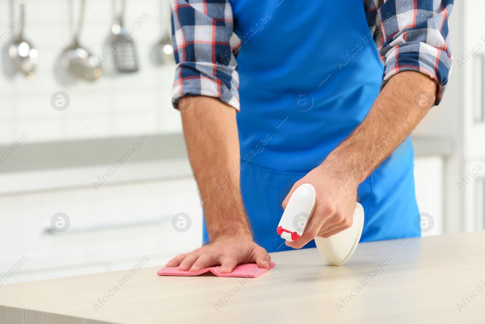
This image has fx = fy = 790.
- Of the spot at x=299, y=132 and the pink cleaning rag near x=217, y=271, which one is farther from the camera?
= spot at x=299, y=132
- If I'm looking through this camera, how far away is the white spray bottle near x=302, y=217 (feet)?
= 4.0
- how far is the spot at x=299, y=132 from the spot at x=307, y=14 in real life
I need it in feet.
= 0.8
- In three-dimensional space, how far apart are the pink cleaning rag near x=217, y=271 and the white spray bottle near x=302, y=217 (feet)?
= 0.6
